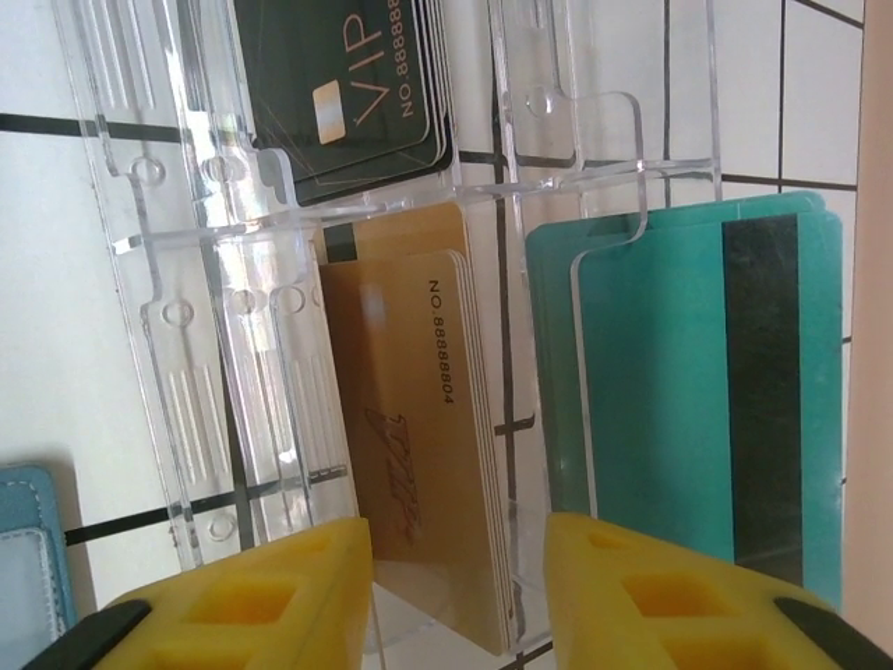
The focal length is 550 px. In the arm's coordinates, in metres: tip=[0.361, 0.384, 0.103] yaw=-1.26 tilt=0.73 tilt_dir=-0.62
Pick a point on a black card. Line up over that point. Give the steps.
Black card: at (339, 84)
Spot straight below the gripper: (340, 477)
Error right in the image ≈ -0.007 m
Error up in the image ≈ 0.084 m
Image right, in the arm's axes = (cos(yaw), sin(yaw)) = (cos(-1.26), sin(-1.26)) = (0.306, -0.952)
Image up, in the arm's axes = (-sin(yaw), cos(yaw)) = (0.952, 0.306)
Move = error right × image right + error up × image up = -0.007 × (0.306, -0.952) + 0.084 × (0.952, 0.306) = (0.078, 0.032) m
Goal = tip + move = (0.361, 0.384) + (0.078, 0.032) = (0.439, 0.416) m
Distance to move = √(0.078² + 0.032²) = 0.084 m
Lined up before the move (within 0.02 m)? 0.084 ≥ 0.02, so no
